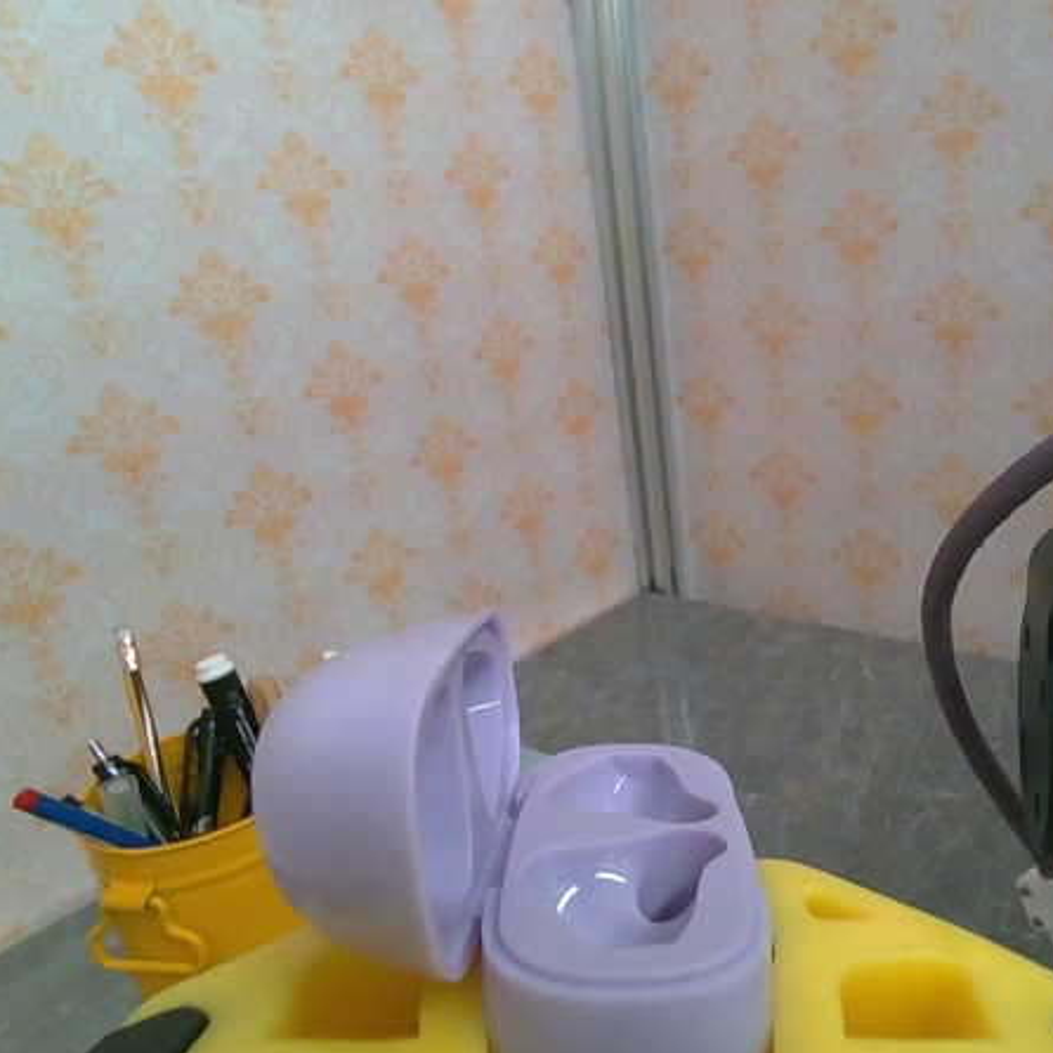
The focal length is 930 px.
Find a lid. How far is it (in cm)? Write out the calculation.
Position in the image: (388, 754)
Edges: (386, 638), (386, 962)
Apparent size = 962 - 638 = 324 px
Real size ≈ 2.4 cm
Distance from the camera = focal length · real size / apparent size = 930 · 2.4 / 324 = 6.9 cm
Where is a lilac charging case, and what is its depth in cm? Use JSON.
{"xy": [603, 886], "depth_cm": 7.3}
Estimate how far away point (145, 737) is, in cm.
37.8
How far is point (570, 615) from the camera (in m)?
0.793
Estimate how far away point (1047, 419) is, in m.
0.612
